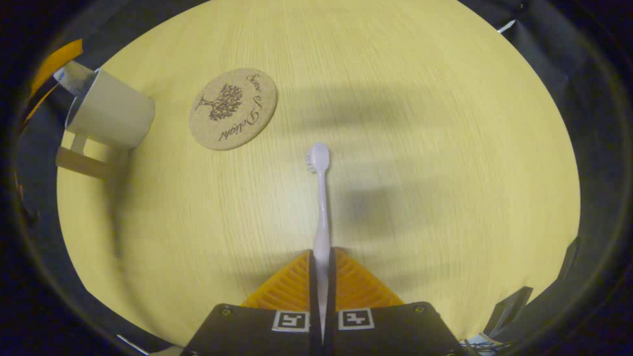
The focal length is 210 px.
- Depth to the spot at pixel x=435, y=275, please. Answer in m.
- 0.134 m, roughly.
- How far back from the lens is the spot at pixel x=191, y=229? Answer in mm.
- Approximately 155 mm.
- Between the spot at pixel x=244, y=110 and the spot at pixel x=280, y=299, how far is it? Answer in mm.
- About 161 mm.
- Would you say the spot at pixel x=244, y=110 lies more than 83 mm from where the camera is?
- yep
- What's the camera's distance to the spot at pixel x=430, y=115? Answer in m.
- The depth is 0.155 m.
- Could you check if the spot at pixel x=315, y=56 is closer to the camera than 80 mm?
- nope
